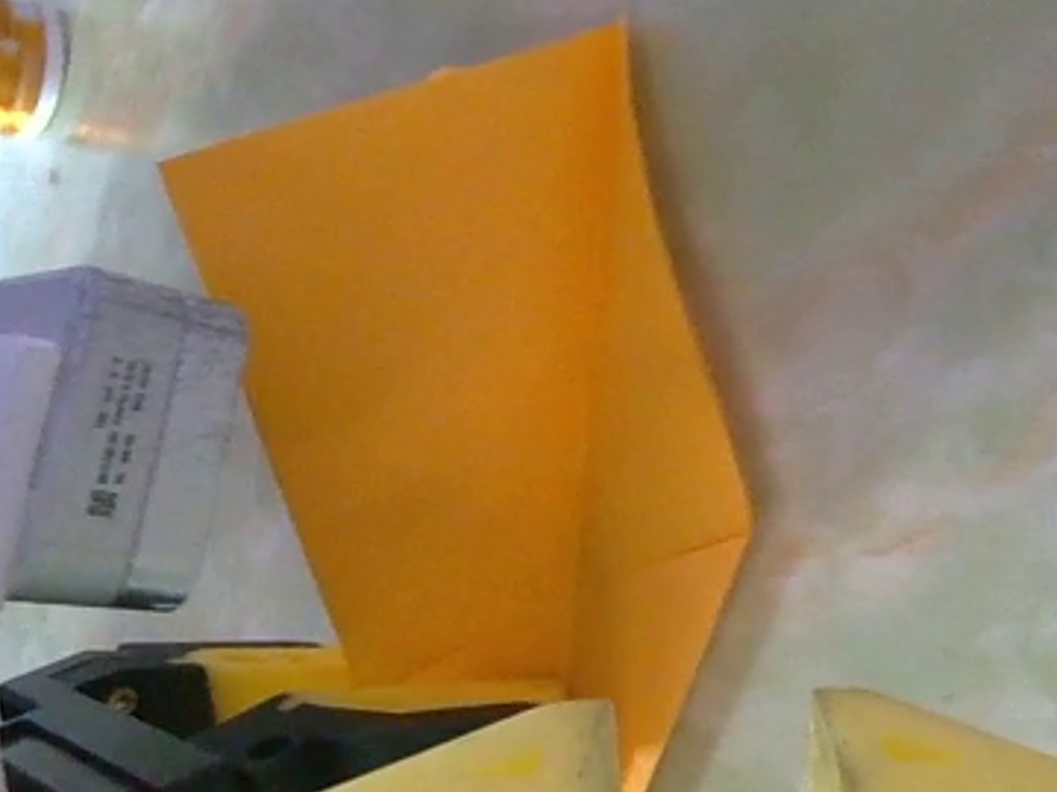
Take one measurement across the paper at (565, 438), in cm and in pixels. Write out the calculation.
Real span ≈ 7.6 cm
Edges: (296, 524), (713, 392)
Span in pixels = √((713 - 296)² + (524 - 392)²) = 437 px
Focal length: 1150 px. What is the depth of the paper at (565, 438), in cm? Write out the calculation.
Distance from the camera = focal length · real span / span in pixels = 1150 · 7.6 / 437 = 20.0 cm
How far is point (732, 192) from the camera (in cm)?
20.2
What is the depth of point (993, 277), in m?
0.168
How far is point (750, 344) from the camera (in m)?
0.197
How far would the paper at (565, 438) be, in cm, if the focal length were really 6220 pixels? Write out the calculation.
Distance from the camera = focal length · real span / span in pixels = 6220 · 7.6 / 437 = 108.2 cm
